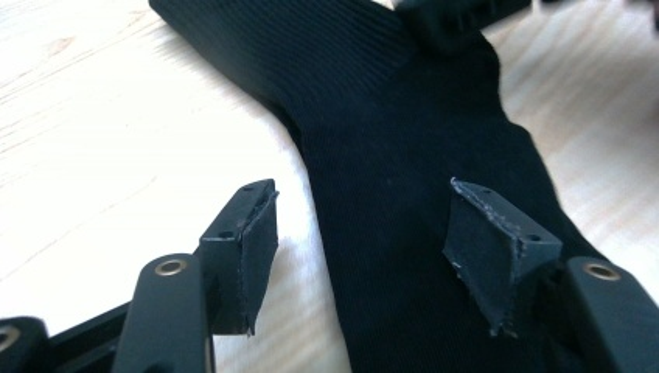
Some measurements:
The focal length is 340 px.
distance camera the surface at (460, 223)
No need to be exact.
=> The distance from the camera to the surface at (460, 223) is 9 cm.
Please report the distance between the lens and the sock near (389, 132). No need to be exact.
=> Looking through the camera, the sock near (389, 132) is about 12 cm away.
Give me the direct distance from the surface at (149, 185) to the sock near (389, 132). No need to be exact.
=> Measured in 3D, the distance from the surface at (149, 185) to the sock near (389, 132) is 9 cm.
Calculate the distance from the surface at (227, 227) to the surface at (625, 95). No need to be exact.
=> Taking depth into account, the surface at (227, 227) and the surface at (625, 95) are 18 cm apart.
is the camera less than 3.8 cm away from the surface at (216, 299)
=> no
Depth reading at the surface at (625, 95)? No need to be exact.
=> The depth of the surface at (625, 95) is 15 cm.
Which has the larger distance to the camera, the surface at (308, 34) or the surface at (149, 185)?
=> Depth comparison of the surface at (308, 34) and the surface at (149, 185): the farther is the surface at (308, 34).
